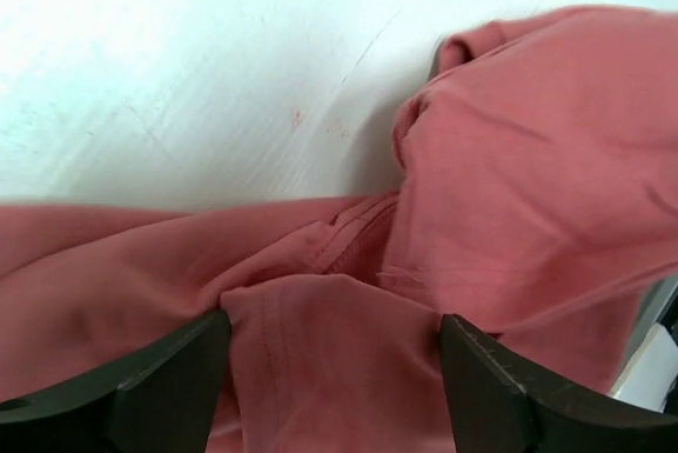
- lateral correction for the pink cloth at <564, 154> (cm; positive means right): +8.8
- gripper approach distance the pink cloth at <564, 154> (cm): 6.5
